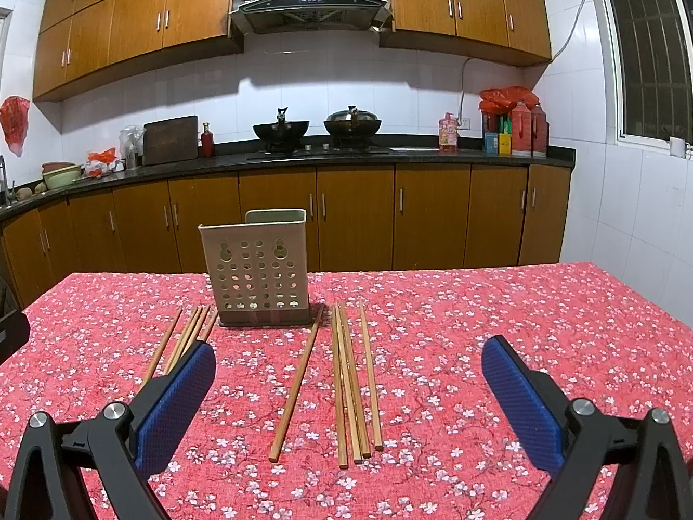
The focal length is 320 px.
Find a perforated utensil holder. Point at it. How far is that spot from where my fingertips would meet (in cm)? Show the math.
Where the fingertips would meet: at (352, 337), depth: about 12.9 cm
Perforated utensil holder: at (256, 261), depth: about 38.0 cm
Ahead = object depth - fingertip depth = 38.0 - 12.9 = 25.1 cm
Right of the fingertips: about -11.5 cm
Down from the fingertips: about -2.0 cm
Total distance = sqrt(ahead^2 + right^2 + down^2) = sqrt(25.1^2 + (-11.5)^2 + (-2.0)^2) = 27.7 cm
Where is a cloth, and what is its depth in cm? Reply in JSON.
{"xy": [426, 512], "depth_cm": 17.0}
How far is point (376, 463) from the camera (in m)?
0.218
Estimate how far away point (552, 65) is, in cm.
156.9
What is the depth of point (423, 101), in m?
1.940
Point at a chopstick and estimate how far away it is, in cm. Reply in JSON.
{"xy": [313, 332], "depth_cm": 39.6}
